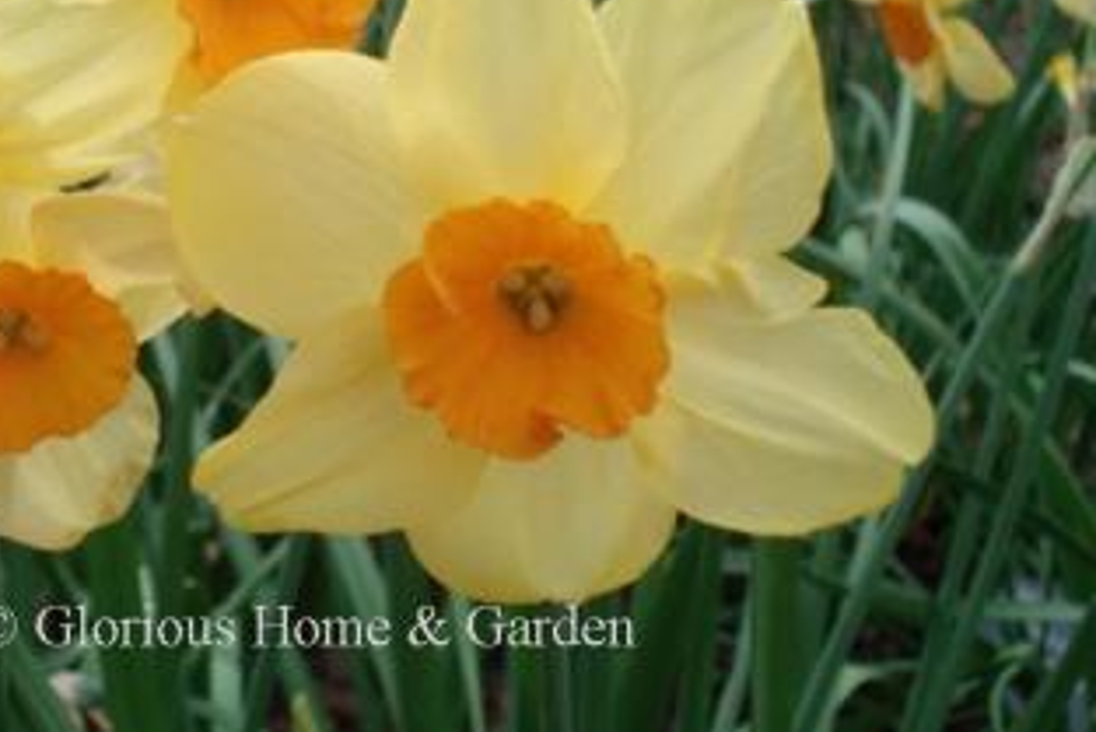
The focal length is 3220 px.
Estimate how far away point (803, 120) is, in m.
0.302
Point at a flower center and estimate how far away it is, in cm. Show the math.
Position in the image: (526, 327)
Edge pixels: (386, 292), (667, 362)
Size in the image = √((667 - 386)² + (362 - 292)²) = 290 px
True size ≈ 2.7 cm
Depth = focal length · true size / size in the image = 3220 · 2.7 / 290 = 30.0 cm
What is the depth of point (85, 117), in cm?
31.2
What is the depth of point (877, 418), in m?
0.307
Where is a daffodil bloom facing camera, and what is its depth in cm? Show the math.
Position in the image: (540, 274)
Edge pixels: (169, 169), (919, 387)
Size in the image = √((919 - 169)² + (387 - 169)²) = 781 px
True size ≈ 7.3 cm
Depth = focal length · true size / size in the image = 3220 · 7.3 / 781 = 30.1 cm
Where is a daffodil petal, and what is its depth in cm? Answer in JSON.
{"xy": [716, 113], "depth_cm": 30.1}
